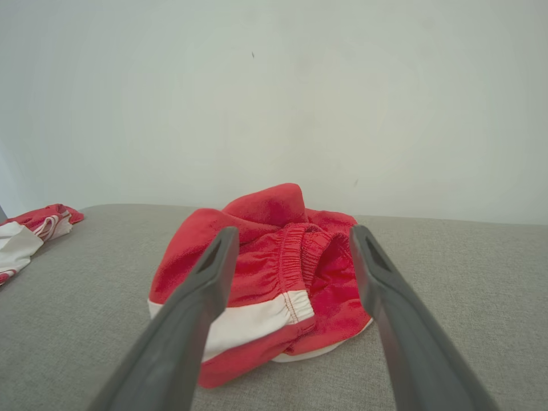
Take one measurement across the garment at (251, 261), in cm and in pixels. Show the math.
Actual span ≈ 13.2 cm
Edges: (233, 201), (281, 361)
Span in the image = √((281 - 233)² + (361 - 201)²) = 167 px
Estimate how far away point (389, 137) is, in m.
0.507
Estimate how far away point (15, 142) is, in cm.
81.0
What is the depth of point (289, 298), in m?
0.198
